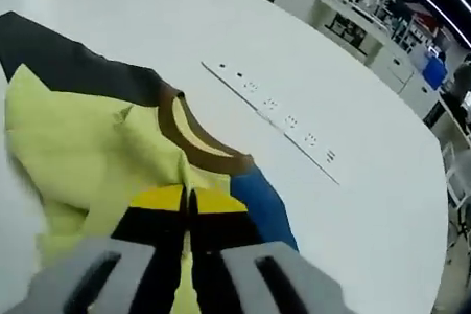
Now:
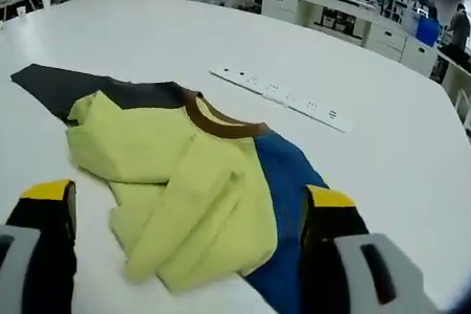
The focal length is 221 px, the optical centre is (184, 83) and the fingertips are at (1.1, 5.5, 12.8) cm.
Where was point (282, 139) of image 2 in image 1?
[265, 183]
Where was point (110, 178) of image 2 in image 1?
[42, 189]
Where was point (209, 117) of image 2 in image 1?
[183, 131]
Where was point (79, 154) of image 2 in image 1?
[14, 144]
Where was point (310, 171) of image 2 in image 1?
[285, 233]
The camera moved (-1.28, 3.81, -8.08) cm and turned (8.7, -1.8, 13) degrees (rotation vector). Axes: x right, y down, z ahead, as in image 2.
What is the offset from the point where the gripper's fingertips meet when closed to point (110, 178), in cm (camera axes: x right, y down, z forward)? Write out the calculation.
Match in image 1: (42, 189)
Lens distortion: too large to triangulate
Depth by eye ≈ 21.5 cm
Right of the camera ≈ -8.1 cm
Down from the camera ≈ 10.3 cm
From the fingertips = (right, down, depth) - fingertips = (-8.1, 10.3, 21.5) - (1.1, 5.5, 12.8) = (-9.2, 4.8, 8.7) cm
Between the fingers? no
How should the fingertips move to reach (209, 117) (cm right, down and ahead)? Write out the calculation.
Match in image 1: (183, 131)
Lens distortion: small
With the camera's turn undone = (183, 131) rotated by (-8.7, 1.8, -13) degrees = (205, 166)
Disparity in y = 166 - 117 = 49 px
Pixels from centre = 166 - 83 = 83 px
Depth = (focal length · move down - pixels from centre · move ahead) / disparity = (221 · 3.81 - 83 · (-8.08)) / 49 = (842.01 - (-670.64)) / 49 = 1512.65 / 49 = 30.9 cm
Right of the camera ≈ 3.5 cm
Down from the camera ≈ 4.9 cm
From the fingertips = (right, down, depth) - fingertips = (3.5, 4.9, 30.9) - (1.1, 5.5, 12.8) = (2.4, -0.6, 18.1) cm
Between the fingers? no
